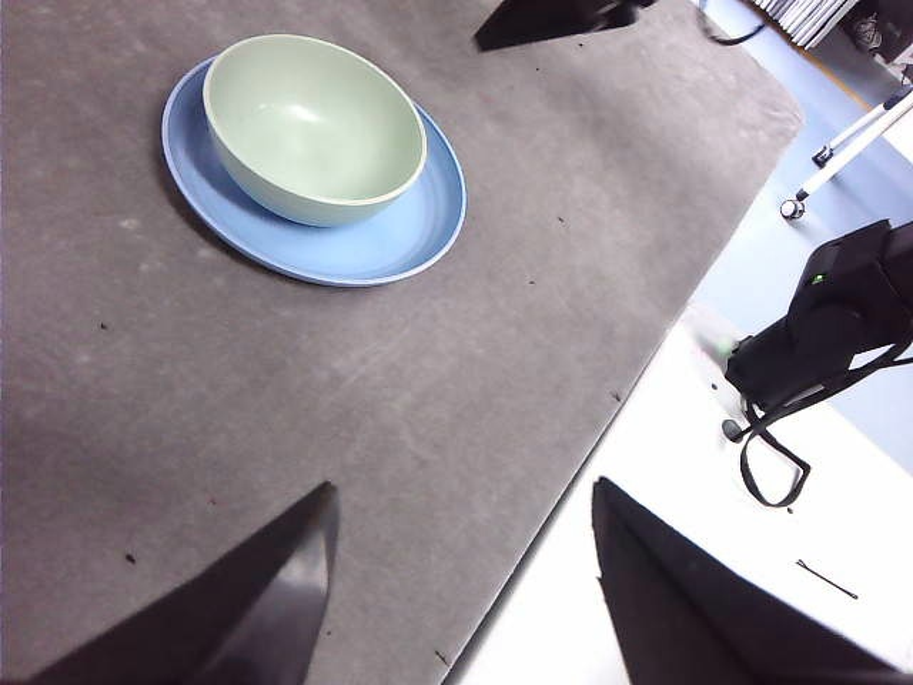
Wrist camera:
<question>Would the bowl make it through a 64 millimetres-wide passage? (yes/no)</question>
<answer>No</answer>
<question>Looking at this photo, what's the depth of the bowl? No need to be exact. Say it as you would aloud.</question>
<answer>Four hundred sixty-eight millimetres</answer>
<question>Work out how far the blue plate seen at (391, 246) is from the bowl seen at (315, 132). No need to be exact. Say it as you would aloud.</question>
<answer>One hundred three millimetres</answer>
